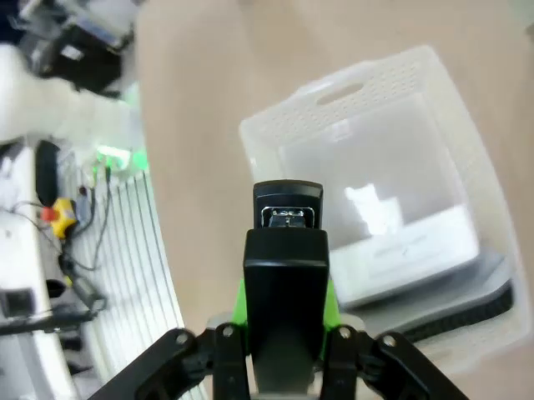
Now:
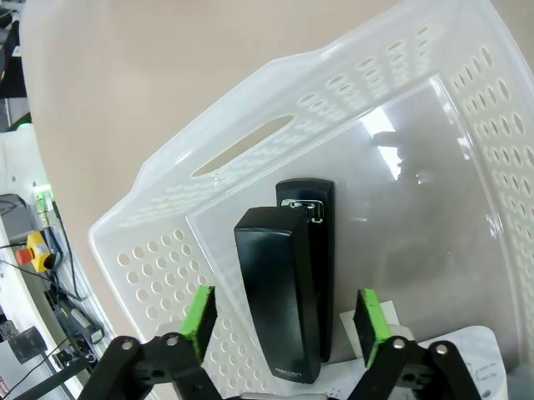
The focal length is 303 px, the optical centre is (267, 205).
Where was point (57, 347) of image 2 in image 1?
[48, 310]
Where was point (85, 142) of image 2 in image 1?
[199, 103]
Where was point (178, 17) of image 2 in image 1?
[293, 46]
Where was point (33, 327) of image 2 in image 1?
[28, 288]
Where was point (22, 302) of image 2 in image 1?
[24, 262]
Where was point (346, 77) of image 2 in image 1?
[386, 74]
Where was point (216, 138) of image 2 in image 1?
[336, 83]
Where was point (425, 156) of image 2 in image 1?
[413, 124]
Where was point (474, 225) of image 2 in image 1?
[438, 159]
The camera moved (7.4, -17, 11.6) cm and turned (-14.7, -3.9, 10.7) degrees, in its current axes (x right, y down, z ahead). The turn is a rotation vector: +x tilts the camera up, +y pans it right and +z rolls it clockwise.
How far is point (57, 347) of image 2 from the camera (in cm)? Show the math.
Match in image 1: (48, 310)
Lens distortion: too large to triangulate
Depth by eye ~ 60.1 cm
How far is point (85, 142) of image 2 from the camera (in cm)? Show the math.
Match in image 1: (199, 103)
Lens distortion: too large to triangulate
Depth by eye ~ 26.2 cm
